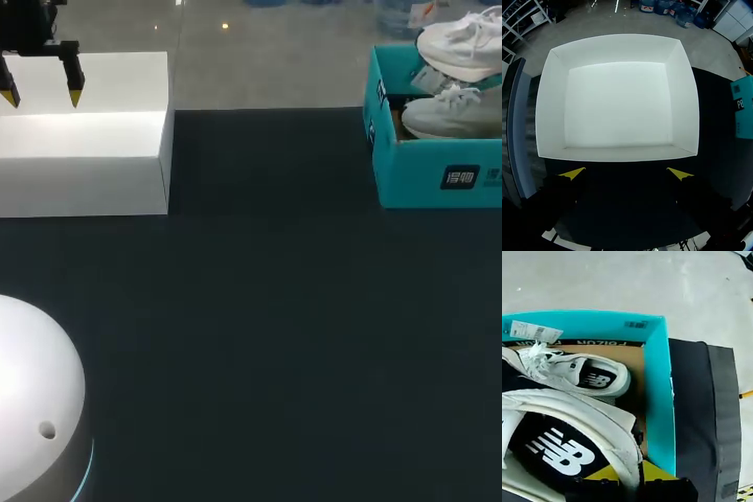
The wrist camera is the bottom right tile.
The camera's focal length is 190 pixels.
How far is the spot at (565, 263) from me, looking through this camera? Give it in meters.
Answer:
1.42 metres
Distance from camera to the spot at (696, 284): does it exceed 1.1 metres?
Answer:
yes
Which of the spot at (668, 389) and the spot at (673, 298) is the camera farther from?
Answer:
the spot at (673, 298)
What depth would a depth sensor at the camera report for the spot at (636, 371)? Give it in meters.
Answer:
0.44 metres
For this image, determine the depth of the spot at (569, 273). Give it in meters.
Answer:
1.40 metres
How far off is the spot at (710, 305) from whoever took this picture? Give it in meters.
Answer:
1.54 metres
